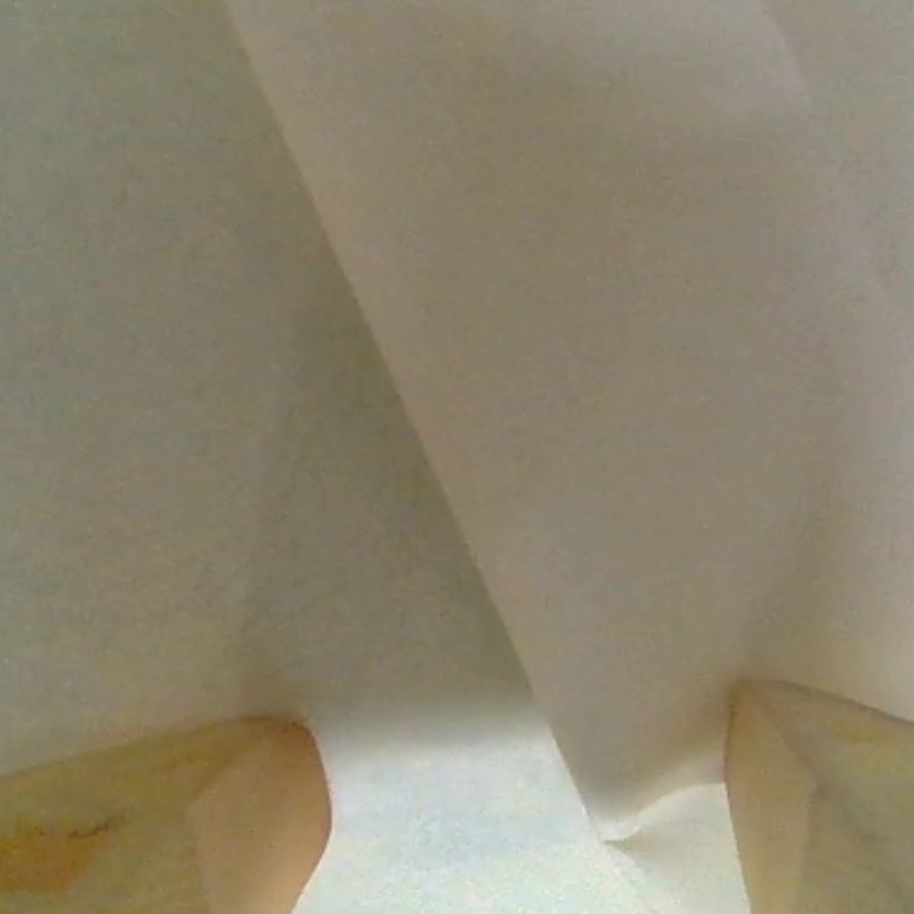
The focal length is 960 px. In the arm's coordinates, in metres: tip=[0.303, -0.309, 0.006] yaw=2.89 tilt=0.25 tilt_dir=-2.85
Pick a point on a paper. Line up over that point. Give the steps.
Paper: at (531, 839)
Going straight down, the gripper lands at: (501, 735)
Offset right in the image ≈ 0.003 m
Offset up in the image ≈ -0.014 m
Image right, in the arm's axes = (cos(yaw), sin(yaw)) = (cos(2.89), sin(2.89)) = (-0.969, 0.249)
Image up, in the arm's axes = (-sin(yaw), cos(yaw)) = (-0.249, -0.969)
Move = offset right · image right + offset up · image up = 0.003 · (-0.969, 0.249) + (-0.014) · (-0.249, -0.969) = (0.001, 0.014) m
New position = tip + move = (0.303, -0.309) + (0.001, 0.014) = (0.304, -0.295) m
Length of the move = √(0.001² + 0.014²) = 0.014 m
Already lined up (within 0.02 m)? 0.014 < 0.02, so yes
